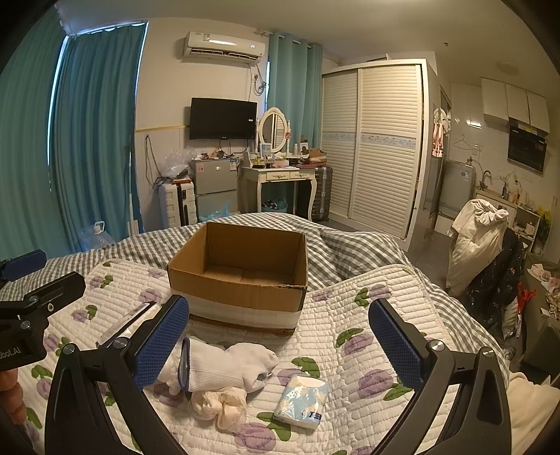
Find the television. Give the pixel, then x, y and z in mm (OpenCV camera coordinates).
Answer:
(224, 118), at (-551, -1178, 1897)

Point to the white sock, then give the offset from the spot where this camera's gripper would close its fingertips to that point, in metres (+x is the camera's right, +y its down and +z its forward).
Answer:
(226, 364), offset (-0.060, 0.109, 0.079)

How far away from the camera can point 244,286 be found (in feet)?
0.959

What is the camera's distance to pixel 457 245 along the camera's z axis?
1.084m

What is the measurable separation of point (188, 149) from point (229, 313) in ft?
6.362

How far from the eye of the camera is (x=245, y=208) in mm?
2259

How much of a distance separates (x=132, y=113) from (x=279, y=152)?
66.22 inches

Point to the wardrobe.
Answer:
[378,144]

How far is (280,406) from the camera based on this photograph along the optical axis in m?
0.194

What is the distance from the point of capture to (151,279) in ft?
1.301

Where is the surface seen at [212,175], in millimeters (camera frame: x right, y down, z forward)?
(-576, -522, 1767)

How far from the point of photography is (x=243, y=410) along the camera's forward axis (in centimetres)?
17.1

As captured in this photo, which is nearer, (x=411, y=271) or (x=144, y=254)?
(x=411, y=271)

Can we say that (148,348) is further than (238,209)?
No

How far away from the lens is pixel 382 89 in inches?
67.89

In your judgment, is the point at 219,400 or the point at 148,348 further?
the point at 219,400

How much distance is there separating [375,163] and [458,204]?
149.1cm

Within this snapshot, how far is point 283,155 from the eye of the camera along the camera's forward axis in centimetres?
232.6

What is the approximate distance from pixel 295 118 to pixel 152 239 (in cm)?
238.4

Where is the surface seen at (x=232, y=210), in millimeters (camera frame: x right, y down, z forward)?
(-437, -231, 2001)
